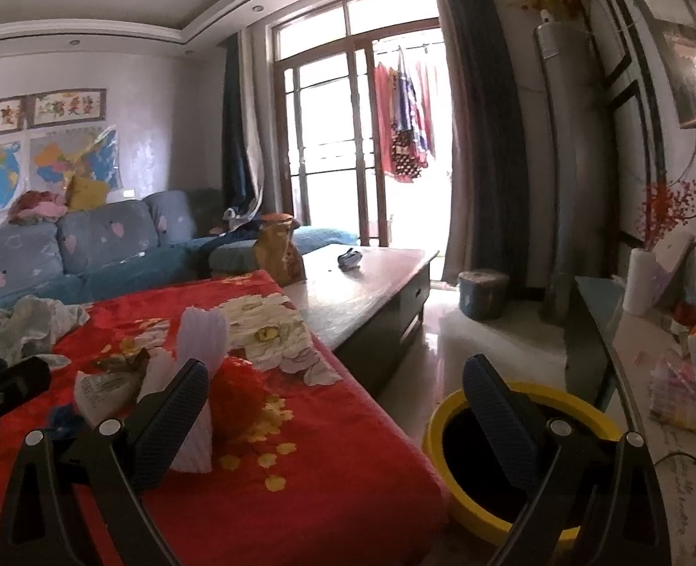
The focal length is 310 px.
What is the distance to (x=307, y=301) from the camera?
1024 millimetres

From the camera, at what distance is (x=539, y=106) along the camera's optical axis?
1422mm

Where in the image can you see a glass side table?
[595, 331]

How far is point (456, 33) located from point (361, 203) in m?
1.575

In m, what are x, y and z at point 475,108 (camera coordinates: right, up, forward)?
(0.812, 1.077, 1.614)

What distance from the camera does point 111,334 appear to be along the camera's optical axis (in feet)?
1.396

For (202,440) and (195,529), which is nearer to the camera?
(195,529)

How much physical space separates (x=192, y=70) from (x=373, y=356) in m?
3.748

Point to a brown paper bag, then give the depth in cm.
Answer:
(276,255), 115.4 cm

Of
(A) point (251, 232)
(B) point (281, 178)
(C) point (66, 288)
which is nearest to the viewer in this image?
(C) point (66, 288)

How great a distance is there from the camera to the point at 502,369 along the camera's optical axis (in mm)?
1230

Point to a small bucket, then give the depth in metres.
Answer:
(481, 293), 1.656 metres

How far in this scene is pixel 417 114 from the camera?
2509 mm

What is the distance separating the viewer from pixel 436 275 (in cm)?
227.7

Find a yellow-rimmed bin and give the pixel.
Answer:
(438, 442)

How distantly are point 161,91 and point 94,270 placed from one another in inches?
84.46

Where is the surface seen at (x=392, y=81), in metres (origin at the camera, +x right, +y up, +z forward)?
(0.430, 1.842, 2.427)

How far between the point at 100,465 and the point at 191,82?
13.112 ft

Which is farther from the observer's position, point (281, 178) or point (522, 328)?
point (281, 178)

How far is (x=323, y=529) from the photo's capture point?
0.522 feet

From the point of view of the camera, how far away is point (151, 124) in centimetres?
248.7

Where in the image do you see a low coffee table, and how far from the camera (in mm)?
(362, 290), 1112 mm
